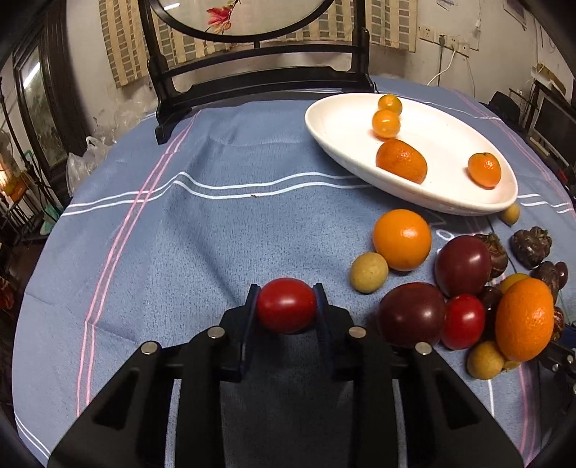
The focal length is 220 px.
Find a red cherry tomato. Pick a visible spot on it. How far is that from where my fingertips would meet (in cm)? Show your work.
Where the fingertips would meet: at (285, 294), depth ≈ 13.1 cm
Red cherry tomato: at (286, 304), depth ≈ 9.7 cm
Ahead = object depth - fingertip depth = 9.7 - 13.1 = -3.4 cm
Right of the fingertips ≈ 0.1 cm
Down from the fingertips ≈ -0.4 cm
Total distance = sqrt(ahead^2 + right^2 + down^2) = sqrt((-3.4)^2 + 0.1^2 + (-0.4)^2) = 3.4 cm
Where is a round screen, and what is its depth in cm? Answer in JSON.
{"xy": [259, 83], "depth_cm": 30.1}
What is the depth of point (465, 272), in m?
0.096
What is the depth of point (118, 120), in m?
0.728
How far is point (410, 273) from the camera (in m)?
0.127
